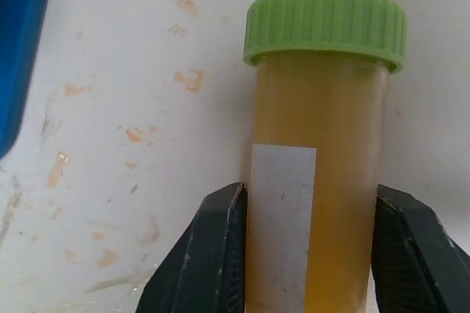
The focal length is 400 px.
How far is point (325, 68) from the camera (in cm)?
7.9
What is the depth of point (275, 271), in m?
0.081
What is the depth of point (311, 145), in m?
0.079
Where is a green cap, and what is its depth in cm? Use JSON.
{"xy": [343, 20], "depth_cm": 7.5}
